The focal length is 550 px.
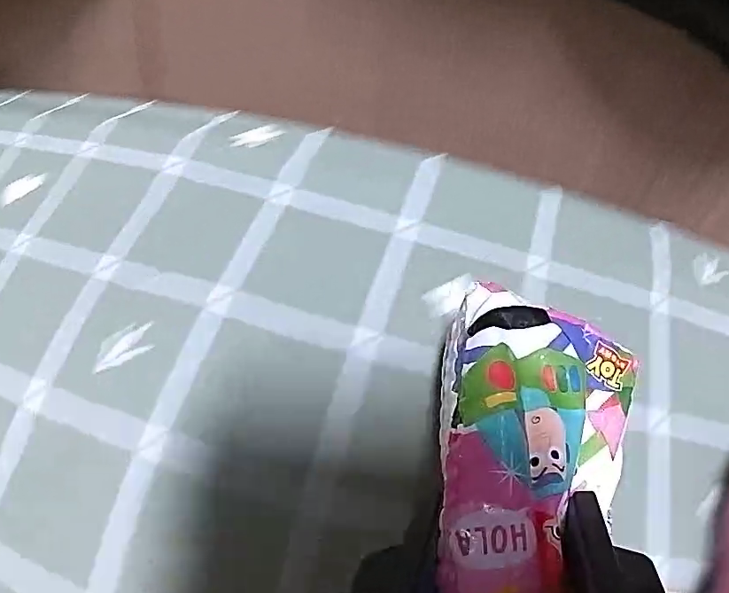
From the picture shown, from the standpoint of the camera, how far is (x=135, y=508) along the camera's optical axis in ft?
0.417

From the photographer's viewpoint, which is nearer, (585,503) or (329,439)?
(585,503)

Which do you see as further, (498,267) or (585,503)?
(498,267)

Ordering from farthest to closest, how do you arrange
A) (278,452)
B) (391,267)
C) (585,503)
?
1. (391,267)
2. (278,452)
3. (585,503)

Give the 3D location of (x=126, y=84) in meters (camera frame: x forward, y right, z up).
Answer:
(0.238, -0.123, 0.105)

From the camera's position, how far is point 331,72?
20.7 centimetres

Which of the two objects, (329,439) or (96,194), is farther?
(96,194)

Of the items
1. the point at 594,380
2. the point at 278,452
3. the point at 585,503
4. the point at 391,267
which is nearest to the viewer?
the point at 585,503

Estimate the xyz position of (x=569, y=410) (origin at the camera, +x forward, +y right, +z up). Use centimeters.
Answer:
(10.9, 4.3, -2.4)

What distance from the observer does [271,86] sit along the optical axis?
0.219m

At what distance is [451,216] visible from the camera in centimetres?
19.5

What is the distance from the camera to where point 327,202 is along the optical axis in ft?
0.640

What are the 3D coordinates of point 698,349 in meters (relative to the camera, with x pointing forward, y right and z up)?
(0.166, 0.117, -0.017)

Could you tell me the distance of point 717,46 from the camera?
0.413ft

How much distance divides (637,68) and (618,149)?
36mm

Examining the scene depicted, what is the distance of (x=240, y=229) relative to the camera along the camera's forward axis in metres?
0.186

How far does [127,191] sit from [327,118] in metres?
0.087

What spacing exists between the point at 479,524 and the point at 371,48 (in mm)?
172

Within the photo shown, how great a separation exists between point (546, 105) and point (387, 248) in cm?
8.1

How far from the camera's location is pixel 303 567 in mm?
121

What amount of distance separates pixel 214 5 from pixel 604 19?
0.493ft

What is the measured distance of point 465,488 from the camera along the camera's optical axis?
0.329 feet

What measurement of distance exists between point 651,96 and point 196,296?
0.171 m
